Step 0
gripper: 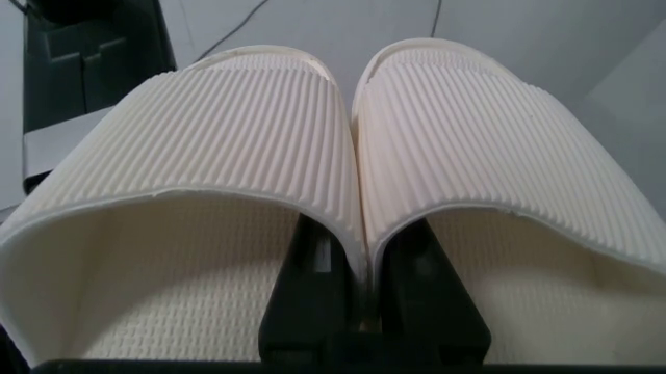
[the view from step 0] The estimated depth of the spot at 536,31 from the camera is 0.349 m.
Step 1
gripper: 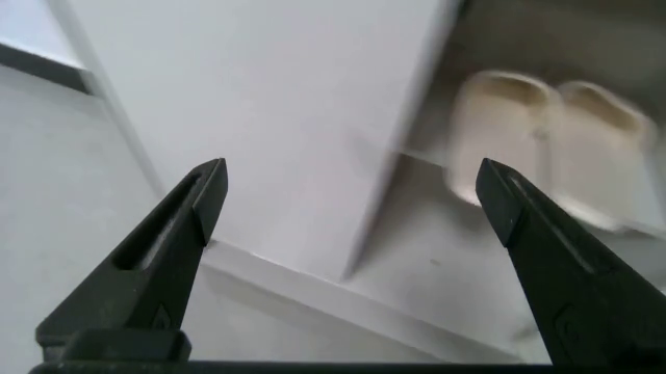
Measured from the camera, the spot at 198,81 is 0.270 m away.
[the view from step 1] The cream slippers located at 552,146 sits 0.344 m from the camera.
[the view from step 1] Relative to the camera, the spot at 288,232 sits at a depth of 0.418 m.
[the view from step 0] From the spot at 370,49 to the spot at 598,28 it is 0.586 m.
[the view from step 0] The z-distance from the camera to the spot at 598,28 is 0.284 m.
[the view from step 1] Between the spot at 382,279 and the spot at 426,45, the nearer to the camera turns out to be the spot at 426,45.
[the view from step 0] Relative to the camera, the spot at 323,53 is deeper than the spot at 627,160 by 0.529 m.
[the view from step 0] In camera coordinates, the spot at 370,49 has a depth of 0.819 m.
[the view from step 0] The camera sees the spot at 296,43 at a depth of 0.847 m.
